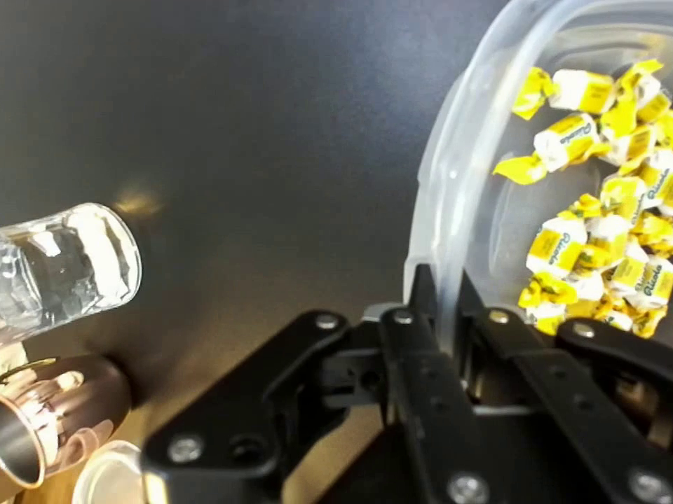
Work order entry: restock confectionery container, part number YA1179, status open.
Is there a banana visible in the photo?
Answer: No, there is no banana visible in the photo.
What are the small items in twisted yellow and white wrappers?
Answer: Wrapped candies
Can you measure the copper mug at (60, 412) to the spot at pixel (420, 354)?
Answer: Approximately 47.1 cm
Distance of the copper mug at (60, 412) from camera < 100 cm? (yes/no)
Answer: Yes
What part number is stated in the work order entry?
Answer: The part number stated in the work order entry is YA1179.
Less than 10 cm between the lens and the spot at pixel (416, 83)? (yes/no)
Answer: No
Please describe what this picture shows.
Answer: A black robotic gripper is positioned at the rim of a clear plastic container of yellow and white wrapped candies on a dark surface, with a clear glass and a shiny copper-coloured metal vessel to the left.
